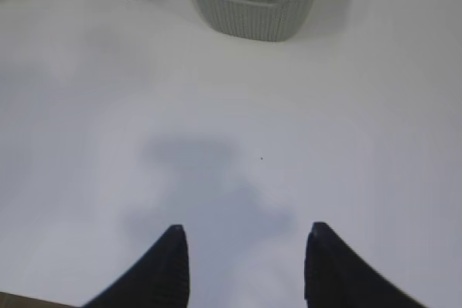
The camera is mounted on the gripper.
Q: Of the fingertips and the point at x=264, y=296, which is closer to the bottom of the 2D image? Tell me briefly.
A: The point at x=264, y=296 is nearer the bottom of the 2D image than the fingertips.
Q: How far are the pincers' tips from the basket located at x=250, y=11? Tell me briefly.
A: About 14.0 inches from the basket located at x=250, y=11.
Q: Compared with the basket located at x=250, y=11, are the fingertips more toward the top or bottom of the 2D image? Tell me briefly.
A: The fingertips are closer to the bottom edge than the basket located at x=250, y=11.
